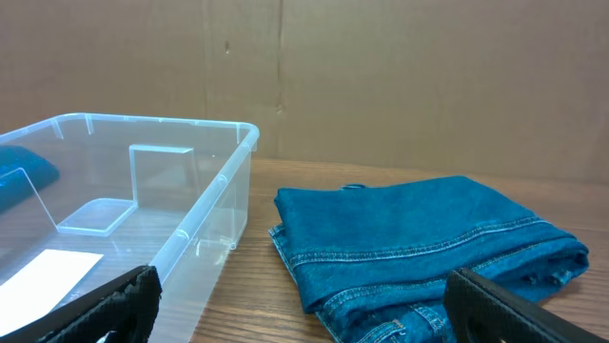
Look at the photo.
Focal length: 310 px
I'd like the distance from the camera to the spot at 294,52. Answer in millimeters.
Approximately 569 millimeters.
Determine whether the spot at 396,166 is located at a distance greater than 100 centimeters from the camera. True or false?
False
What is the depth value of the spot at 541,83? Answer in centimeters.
Close to 54.4 centimeters.
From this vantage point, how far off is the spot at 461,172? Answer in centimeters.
I'd estimate 61.9 centimeters.
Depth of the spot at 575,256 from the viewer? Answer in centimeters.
32.7 centimeters, roughly.
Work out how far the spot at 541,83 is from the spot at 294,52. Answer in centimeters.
Just about 44.6 centimeters.
